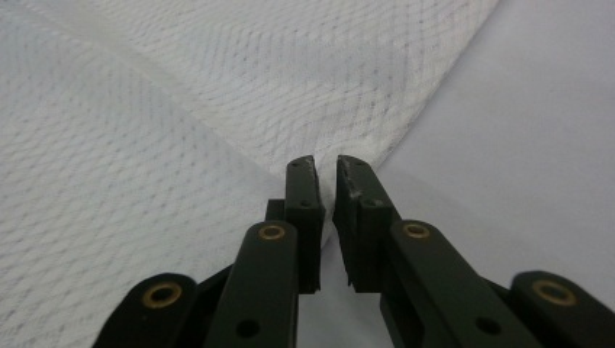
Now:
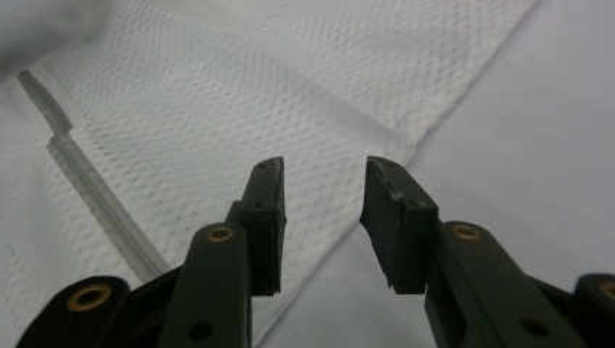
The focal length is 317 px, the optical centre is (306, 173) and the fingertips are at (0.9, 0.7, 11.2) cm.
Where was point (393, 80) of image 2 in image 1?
[311, 118]
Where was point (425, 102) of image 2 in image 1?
[348, 150]
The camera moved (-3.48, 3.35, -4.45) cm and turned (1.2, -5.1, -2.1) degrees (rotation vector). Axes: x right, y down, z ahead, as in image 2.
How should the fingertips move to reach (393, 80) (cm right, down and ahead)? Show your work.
Same point in image 1: (311, 118)
Lens distortion: small
Without the rotation = (311, 118) rotated by (-1.2, 5.1, 2.1) degrees = (341, 125)
Disparity in x = 341 − 393 = -52 px
Pixels from centre = 341 − 306 = 35 px
Depth = (focal length × move right − pixels from centre × move ahead) ÷ disparity = (317 × (-3.48) − 35 × (-4.45)) ÷ (-52) = (-1103.16 − (-155.75)) ÷ (-52) = -947.41 ÷ (-52) = 18.2 cm
Right of the camera = (x − centre x) × depth ÷ focal length = (393 − 306) × 18.2 ÷ 317 = 5.0 cm
Down from the camera = (y − centre y) × depth ÷ focal length = (80 − 173) × 18.2 ÷ 317 = -5.3 cm
Offset = (right, down, depth) − fingertips = (5.0, -5.3, 18.2) − (0.9, 0.7, 11.2) = (4.1, -6.0, 7.0) cm
Between the fingers? no
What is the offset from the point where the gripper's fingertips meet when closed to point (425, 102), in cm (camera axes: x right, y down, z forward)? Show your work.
Same point in image 1: (348, 150)
Lens distortion: small
Without the rotation = (348, 150) rotated by (-1.2, 5.1, 2.1) degrees = (378, 158)
Disparity in y = 158 − 102 = 56 px
Pixels from centre = 158 − 173 = -15 px
Depth = (focal length × move down − pixels from centre × move ahead) ÷ disparity = (317 × 3.35 − (-15) × (-4.45)) ÷ 56 = (1061.95 − 66.75) ÷ 56 = 995.2 ÷ 56 = 17.8 cm
Right of the camera = (x − centre x) × depth ÷ focal length = (425 − 306) × 17.8 ÷ 317 = 6.7 cm
Down from the camera = (y − centre y) × depth ÷ focal length = (102 − 173) × 17.8 ÷ 317 = -4.0 cm
Offset = (right, down, depth) − fingertips = (6.7, -4.0, 17.8) − (0.9, 0.7, 11.2) = (5.8, -4.7, 6.6) cm
Between the fingers? no
